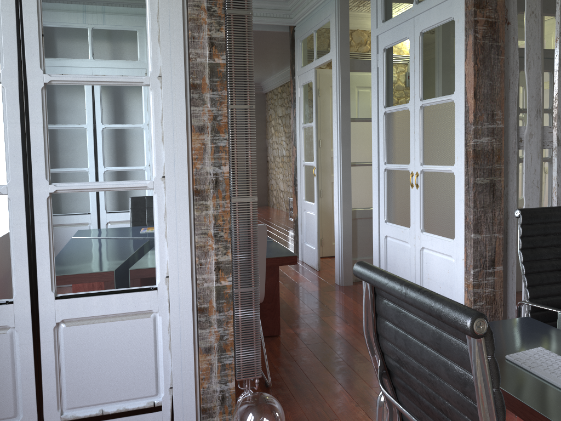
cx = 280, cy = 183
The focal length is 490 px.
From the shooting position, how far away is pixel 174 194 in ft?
6.72

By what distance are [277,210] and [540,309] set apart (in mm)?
9167

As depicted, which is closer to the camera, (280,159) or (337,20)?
(337,20)

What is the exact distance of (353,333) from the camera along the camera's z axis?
3.45 metres

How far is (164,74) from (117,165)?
1.39 ft

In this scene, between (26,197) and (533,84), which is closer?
(26,197)

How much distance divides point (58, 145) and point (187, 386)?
45.3 inches

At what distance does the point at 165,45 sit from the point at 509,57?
65.3 inches

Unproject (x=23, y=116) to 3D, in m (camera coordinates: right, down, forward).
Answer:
(-1.00, -0.26, 1.88)

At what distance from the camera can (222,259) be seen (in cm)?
211

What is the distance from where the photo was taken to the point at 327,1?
15.5 feet

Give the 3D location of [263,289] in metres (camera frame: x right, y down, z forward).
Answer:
(-0.09, 0.57, 2.62)

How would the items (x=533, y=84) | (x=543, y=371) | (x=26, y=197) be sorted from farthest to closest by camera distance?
(x=533, y=84) > (x=26, y=197) > (x=543, y=371)

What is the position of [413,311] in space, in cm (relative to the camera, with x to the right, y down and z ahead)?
(27, 26, 98)

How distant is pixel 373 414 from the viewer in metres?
2.38

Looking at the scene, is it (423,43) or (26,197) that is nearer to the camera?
(26,197)

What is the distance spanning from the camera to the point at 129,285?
204cm

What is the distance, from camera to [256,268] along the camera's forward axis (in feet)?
6.97

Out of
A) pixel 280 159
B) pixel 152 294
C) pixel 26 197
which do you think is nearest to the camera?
pixel 26 197

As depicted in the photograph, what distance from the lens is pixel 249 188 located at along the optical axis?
2.10 meters

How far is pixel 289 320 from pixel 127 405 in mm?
1833

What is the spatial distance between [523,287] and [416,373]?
178 cm

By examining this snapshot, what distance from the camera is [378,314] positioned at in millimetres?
1138
